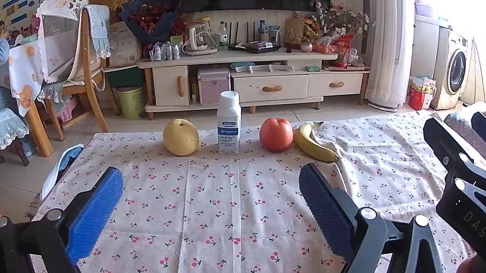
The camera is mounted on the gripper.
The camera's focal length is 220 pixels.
Imagine showing someone this image flipped left-to-right; which object would they see farther left, the red apple at (275, 134) or the yellow pear at (180, 137)? -> The red apple
If someone looked at this image through the back of the sheet, on which side of the yellow pear at (180, 137) would they see the banana at (310, 146), left or right? -> Left
